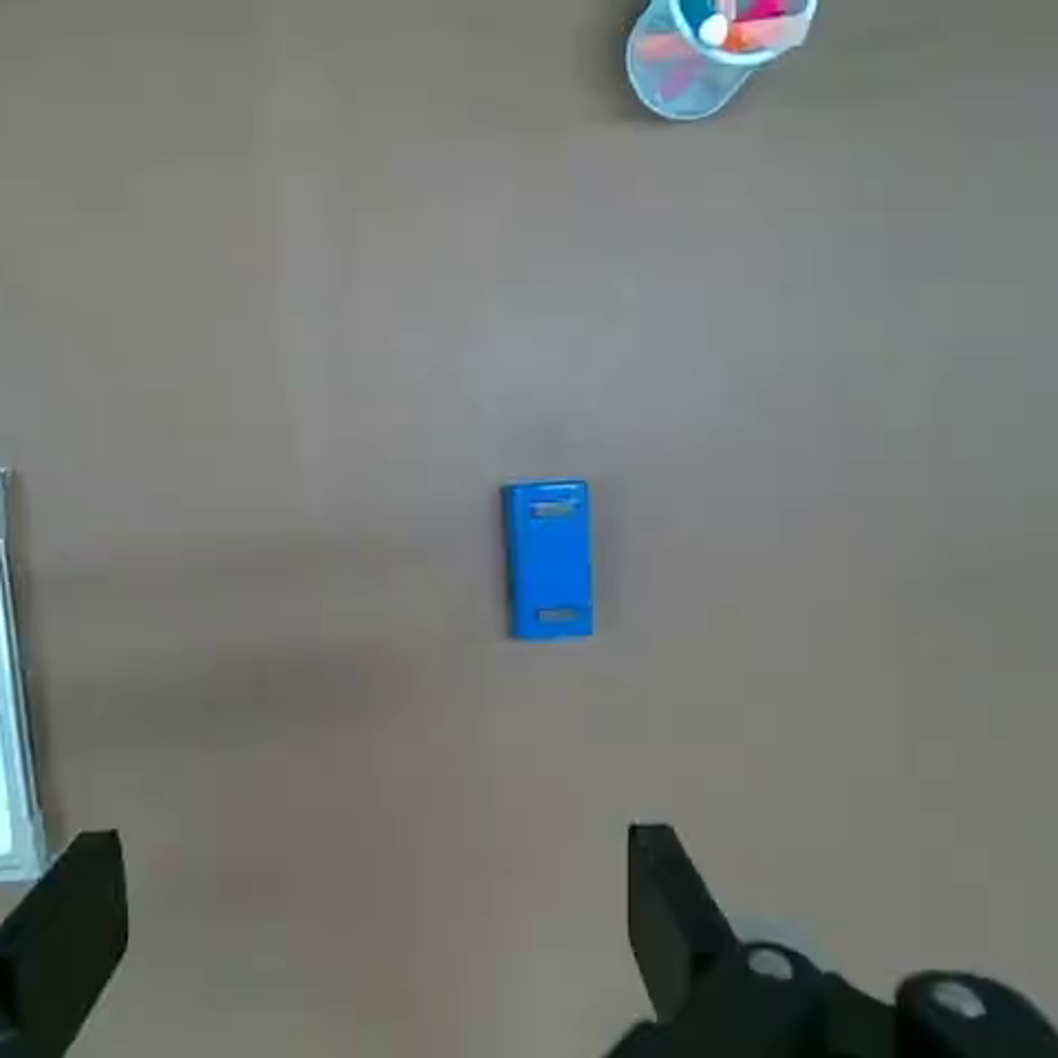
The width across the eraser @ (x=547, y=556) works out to 2.4 in.
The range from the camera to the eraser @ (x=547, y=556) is 22.8 in.
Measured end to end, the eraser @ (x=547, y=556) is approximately 4.3 in.
